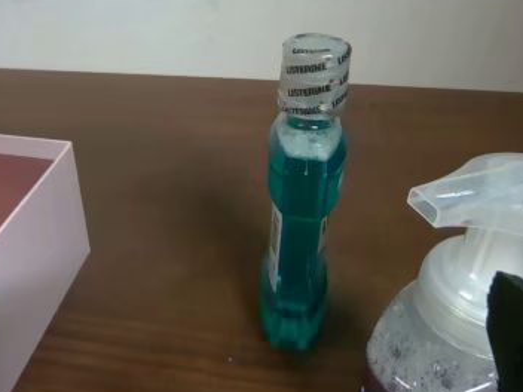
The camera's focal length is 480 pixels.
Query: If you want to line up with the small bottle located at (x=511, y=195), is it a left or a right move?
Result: right
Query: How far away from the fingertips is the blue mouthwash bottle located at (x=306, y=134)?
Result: 13.2cm
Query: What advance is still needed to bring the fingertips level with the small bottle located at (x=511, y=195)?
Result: 4.7cm
